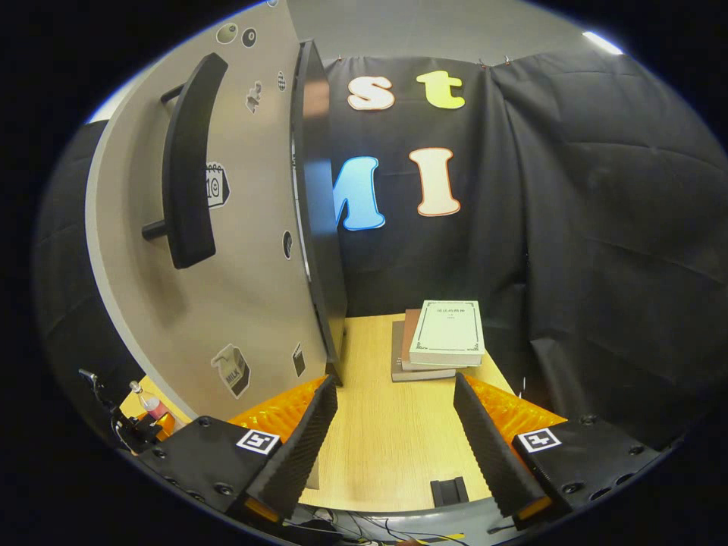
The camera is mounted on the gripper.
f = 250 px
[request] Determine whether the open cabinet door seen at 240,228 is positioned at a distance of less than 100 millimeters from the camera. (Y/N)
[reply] N
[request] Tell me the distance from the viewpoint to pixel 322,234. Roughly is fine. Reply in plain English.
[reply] I'd estimate 457 millimeters.
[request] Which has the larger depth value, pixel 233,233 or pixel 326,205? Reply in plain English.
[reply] That's pixel 326,205.
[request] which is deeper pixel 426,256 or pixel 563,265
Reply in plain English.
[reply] That's pixel 426,256.
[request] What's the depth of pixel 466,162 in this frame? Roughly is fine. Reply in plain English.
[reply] Its depth is about 715 millimeters.
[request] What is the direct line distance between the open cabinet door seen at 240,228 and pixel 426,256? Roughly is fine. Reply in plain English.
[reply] approx 694 millimeters
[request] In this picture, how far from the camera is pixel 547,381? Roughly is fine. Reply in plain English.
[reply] 537 millimeters.
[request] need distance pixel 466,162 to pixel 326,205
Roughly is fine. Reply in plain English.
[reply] Roughly 551 millimeters.
